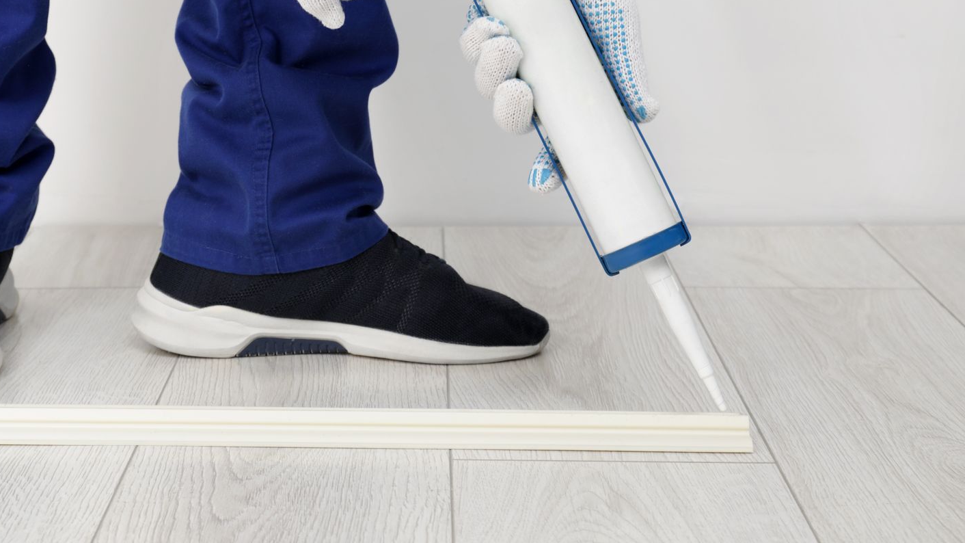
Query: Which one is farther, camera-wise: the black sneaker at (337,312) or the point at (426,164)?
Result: The point at (426,164).
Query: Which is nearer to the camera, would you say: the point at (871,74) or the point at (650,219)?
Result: The point at (650,219).
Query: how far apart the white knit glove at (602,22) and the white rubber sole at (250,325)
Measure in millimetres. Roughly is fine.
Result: 323 millimeters.
